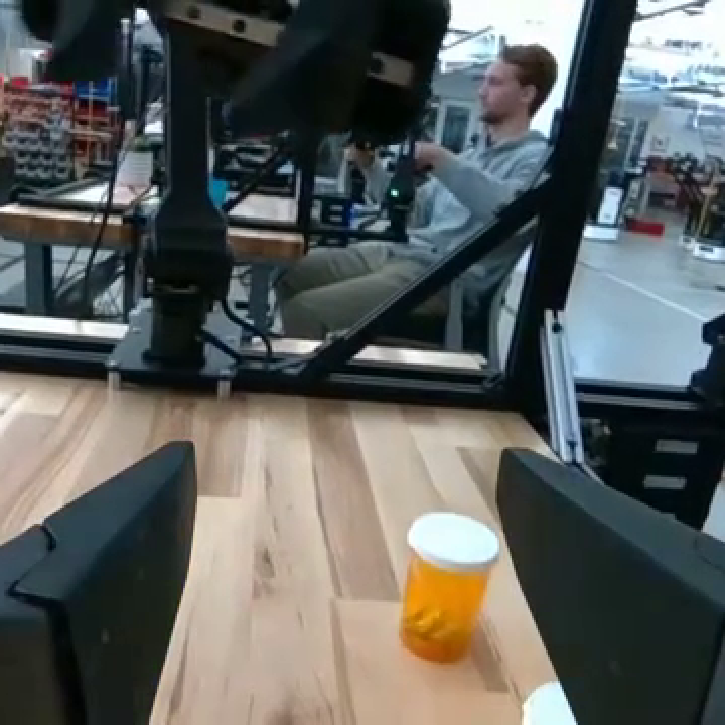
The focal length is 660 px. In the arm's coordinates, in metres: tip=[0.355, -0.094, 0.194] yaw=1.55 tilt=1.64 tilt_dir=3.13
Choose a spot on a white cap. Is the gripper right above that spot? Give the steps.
White cap: at (452, 540)
Spot straight below the gripper: below the image
Gap right in the image ≈ 0.084 m
Gap up in the image ≈ 0.202 m
Image right, in the arm's axes = (cos(yaw), sin(yaw)) = (cos(1.55), sin(1.55)) = (0.021, 1.000)
Image up, in the arm's axes = (-sin(yaw), cos(yaw)) = (-1.000, 0.021)
Move = gap right * image right + gap up * image up = 0.084 * (0.021, 1.000) + 0.202 * (-1.000, 0.021) = (-0.200, 0.088) m
New position = tip + move = (0.355, -0.094) + (-0.200, 0.088) = (0.155, -0.006) m
Length of the move = sqrt((-0.200)^2 + 0.088^2) = 0.219 m
Lined up (within 0.02 m)? 0.219 >= 0.02, so no
